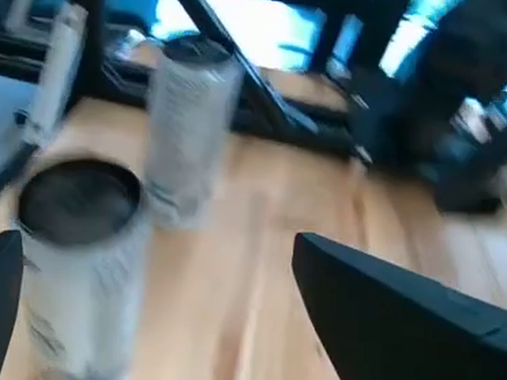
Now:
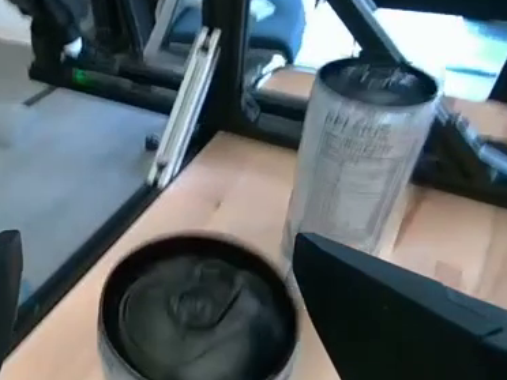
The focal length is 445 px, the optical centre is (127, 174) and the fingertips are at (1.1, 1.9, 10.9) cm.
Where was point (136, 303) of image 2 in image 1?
[43, 204]
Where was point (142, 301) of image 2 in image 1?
[45, 203]
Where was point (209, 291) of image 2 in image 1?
[88, 191]
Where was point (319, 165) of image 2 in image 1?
[165, 118]
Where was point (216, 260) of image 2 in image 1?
[92, 172]
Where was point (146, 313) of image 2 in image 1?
[49, 209]
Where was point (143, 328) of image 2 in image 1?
[48, 216]
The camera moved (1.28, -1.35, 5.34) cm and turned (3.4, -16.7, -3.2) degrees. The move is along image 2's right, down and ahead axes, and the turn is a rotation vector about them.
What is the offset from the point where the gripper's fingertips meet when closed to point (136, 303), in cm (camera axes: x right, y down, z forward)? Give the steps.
In image 1: (43, 204)
Lens distortion: small
With the camera's turn undone = (43, 204) rotated by (-3.4, 16.7, 3.2) degrees = (171, 229)
Disparity in y = 229 - 303 = -74 px
Pixels from centre = 229 - 174 = 55 px
Depth = (focal length * move down - pixels from centre * move ahead) / disparity = (445 * (-1.35) - 55 * 5.34) / (-74) = (-600.75 - 293.7) / (-74) = -894.45 / (-74) = 12.1 cm
Right of the camera = (x - centre x) * depth / focal length = (136 - 127) * 12.1 / 445 = 0.2 cm
Down from the camera = (y - centre y) * depth / focal length = (303 - 174) * 12.1 / 445 = 3.5 cm
Offset = (right, down, depth) - fingertips = (0.2, 3.5, 12.1) - (1.1, 1.9, 10.9) = (-0.9, 1.6, 1.2) cm
Between the fingers? no
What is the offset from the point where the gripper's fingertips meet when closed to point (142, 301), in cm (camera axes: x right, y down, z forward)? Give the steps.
In image 1: (45, 203)
Lens distortion: small
With the camera's turn undone = (45, 203) rotated by (-3.4, 16.7, 3.2) degrees = (173, 228)
Disparity in y = 228 - 301 = -73 px
Pixels from centre = 228 - 174 = 54 px
Depth = (focal length * move down - pixels from centre * move ahead) / disparity = (445 * (-1.35) - 54 * 5.34) / (-73) = (-600.75 - 288.36) / (-73) = -889.11 / (-73) = 12.2 cm
Right of the camera = (x - centre x) * depth / focal length = (142 - 127) * 12.2 / 445 = 0.4 cm
Down from the camera = (y - centre y) * depth / focal length = (301 - 174) * 12.2 / 445 = 3.5 cm
Offset = (right, down, depth) - fingertips = (0.4, 3.5, 12.2) - (1.1, 1.9, 10.9) = (-0.7, 1.6, 1.3) cm
Between the fingers? no
